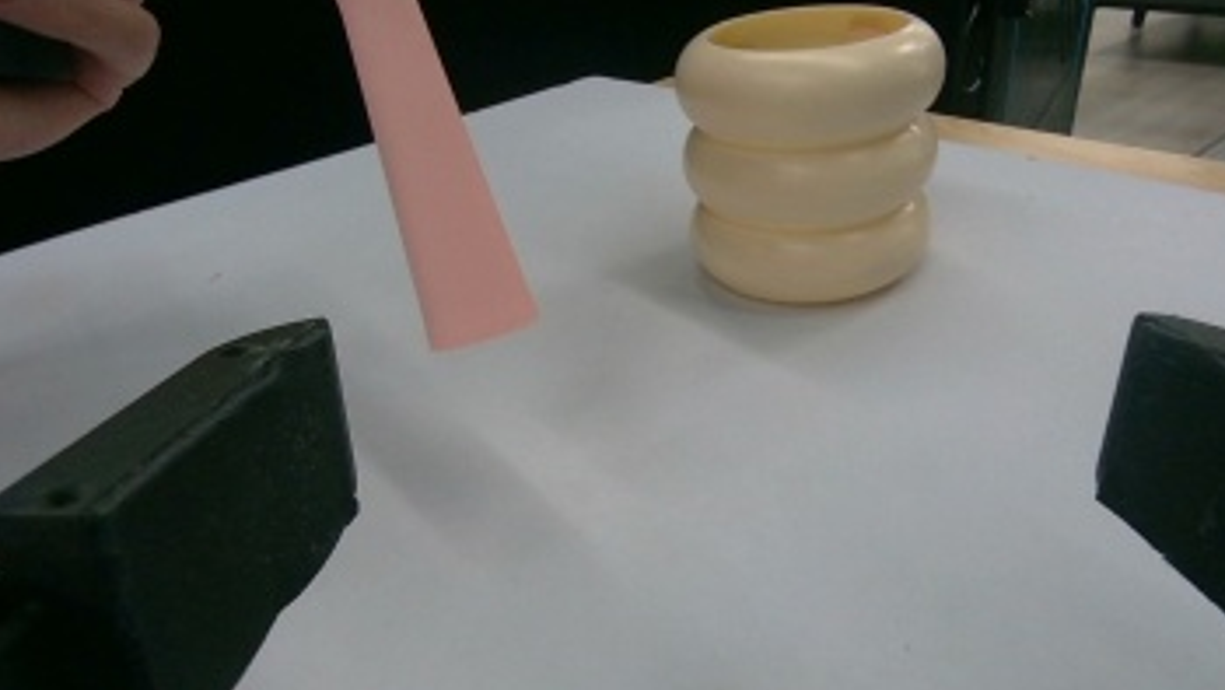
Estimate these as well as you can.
Width of the cream ribbed holder at (x=810, y=82) please. Answer: about 0.098 m
Estimate the camera's range to the cream ribbed holder at (x=810, y=82). Answer: about 0.258 m
